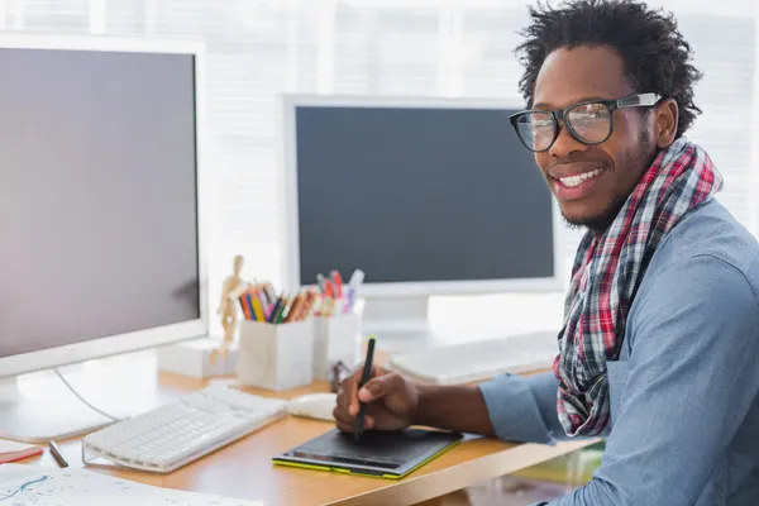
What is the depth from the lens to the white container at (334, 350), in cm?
272.2
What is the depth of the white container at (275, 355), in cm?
264.7
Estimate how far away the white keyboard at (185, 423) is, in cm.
232.9
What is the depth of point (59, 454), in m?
2.244
